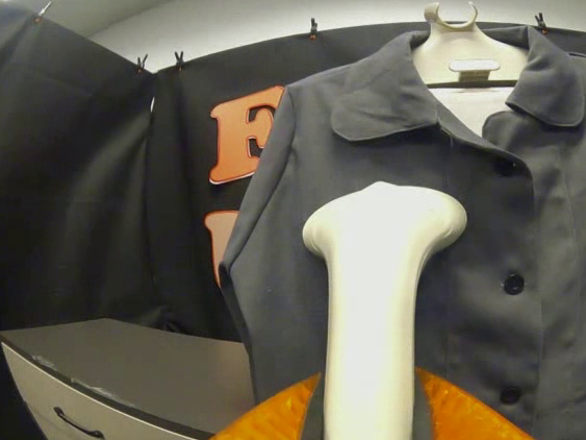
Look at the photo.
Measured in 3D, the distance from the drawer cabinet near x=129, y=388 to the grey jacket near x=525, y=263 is 45.1 centimeters.
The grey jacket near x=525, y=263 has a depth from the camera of 19.8 centimeters.
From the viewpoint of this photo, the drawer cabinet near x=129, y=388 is 34.1 centimeters away.
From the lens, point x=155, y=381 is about 37.5 centimeters away.
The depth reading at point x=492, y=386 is 18.5 centimeters.
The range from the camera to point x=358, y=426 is 8.9 centimeters.
